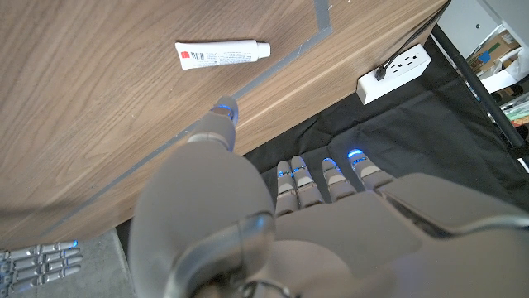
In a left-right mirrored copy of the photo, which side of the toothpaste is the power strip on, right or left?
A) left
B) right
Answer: A
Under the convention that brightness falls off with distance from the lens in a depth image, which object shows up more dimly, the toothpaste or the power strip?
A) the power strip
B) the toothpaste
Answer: A
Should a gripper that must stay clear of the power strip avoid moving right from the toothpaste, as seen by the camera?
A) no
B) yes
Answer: B
